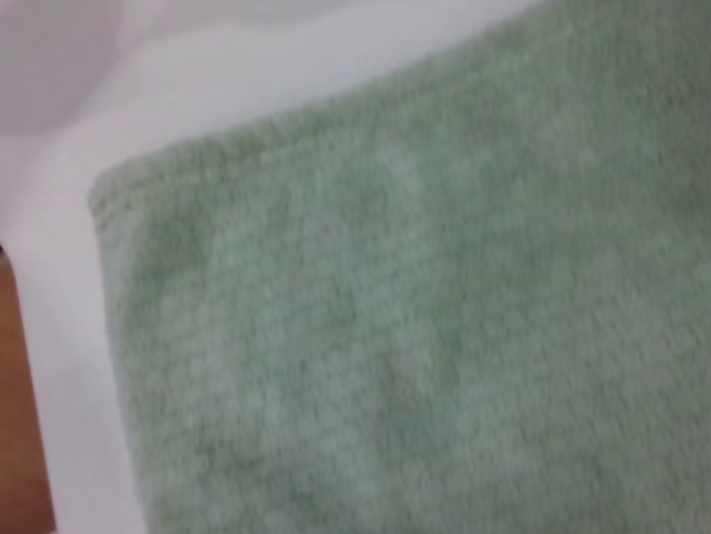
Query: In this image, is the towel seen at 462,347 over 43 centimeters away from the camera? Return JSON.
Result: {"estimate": false}
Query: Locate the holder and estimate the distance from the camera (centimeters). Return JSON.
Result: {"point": null, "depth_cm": null}
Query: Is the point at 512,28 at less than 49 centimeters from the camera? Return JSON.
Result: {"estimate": true}
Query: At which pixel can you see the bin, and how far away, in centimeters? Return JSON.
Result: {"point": null, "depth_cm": null}
